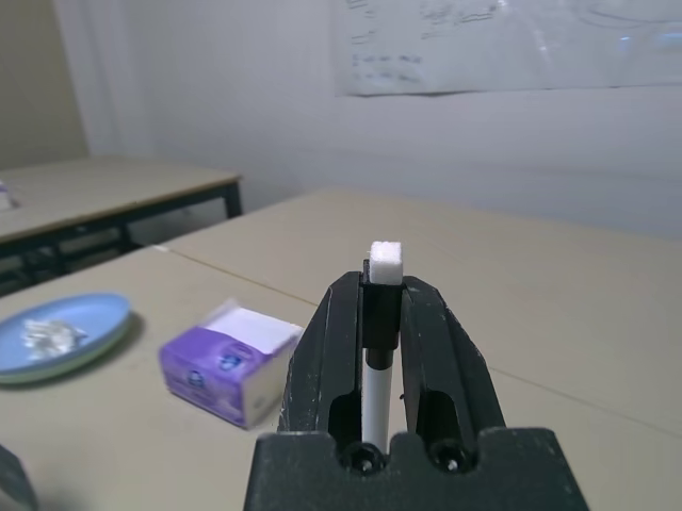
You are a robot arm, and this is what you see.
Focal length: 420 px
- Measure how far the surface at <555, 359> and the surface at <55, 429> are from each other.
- 55.6 centimetres
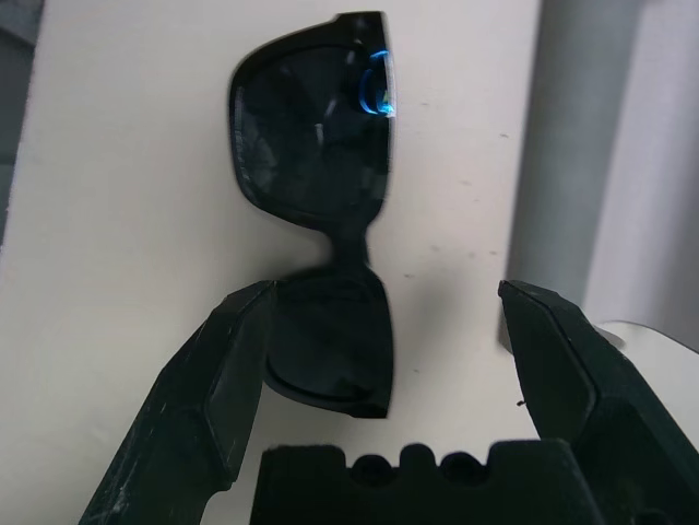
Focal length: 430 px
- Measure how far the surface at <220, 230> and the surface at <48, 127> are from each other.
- 5.6 centimetres
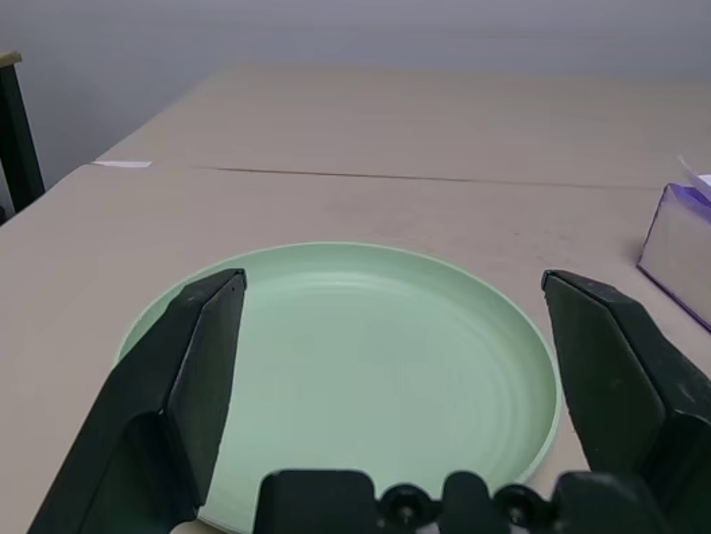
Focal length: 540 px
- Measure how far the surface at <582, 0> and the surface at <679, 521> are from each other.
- 118.2 centimetres
